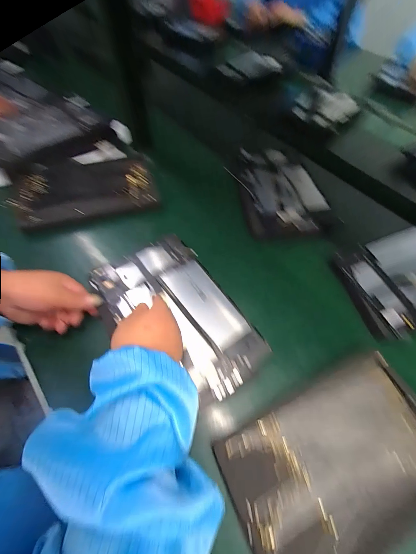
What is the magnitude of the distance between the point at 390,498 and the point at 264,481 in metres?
0.130

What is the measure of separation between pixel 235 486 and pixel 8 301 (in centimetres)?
33.1

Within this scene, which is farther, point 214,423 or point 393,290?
point 393,290

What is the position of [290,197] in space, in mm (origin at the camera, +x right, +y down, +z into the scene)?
(167, -161, 489)

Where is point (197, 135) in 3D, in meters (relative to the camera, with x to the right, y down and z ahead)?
(-0.048, -0.637, 1.086)

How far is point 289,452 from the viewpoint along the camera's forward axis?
0.890ft

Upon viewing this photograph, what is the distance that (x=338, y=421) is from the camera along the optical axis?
281 mm

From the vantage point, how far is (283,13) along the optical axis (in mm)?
793

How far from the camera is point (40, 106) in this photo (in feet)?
1.853

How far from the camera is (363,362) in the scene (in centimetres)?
32.1

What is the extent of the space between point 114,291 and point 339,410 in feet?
1.076

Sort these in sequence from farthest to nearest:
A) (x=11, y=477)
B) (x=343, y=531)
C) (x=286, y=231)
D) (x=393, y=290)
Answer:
(x=286, y=231)
(x=393, y=290)
(x=343, y=531)
(x=11, y=477)

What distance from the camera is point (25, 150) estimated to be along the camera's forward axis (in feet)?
1.559

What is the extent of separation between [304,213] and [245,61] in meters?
0.699

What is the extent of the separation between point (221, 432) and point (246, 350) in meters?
0.097

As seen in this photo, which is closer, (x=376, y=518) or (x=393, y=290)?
(x=376, y=518)

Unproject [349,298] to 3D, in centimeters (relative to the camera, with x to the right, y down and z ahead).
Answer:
(22.1, 3.4, 37.7)

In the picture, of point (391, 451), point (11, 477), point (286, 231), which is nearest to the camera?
point (11, 477)

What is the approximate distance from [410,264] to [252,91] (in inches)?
29.02

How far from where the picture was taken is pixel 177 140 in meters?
1.110

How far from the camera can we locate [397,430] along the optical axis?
28.3 cm

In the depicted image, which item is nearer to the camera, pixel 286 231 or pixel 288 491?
pixel 288 491

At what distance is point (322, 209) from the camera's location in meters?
0.474
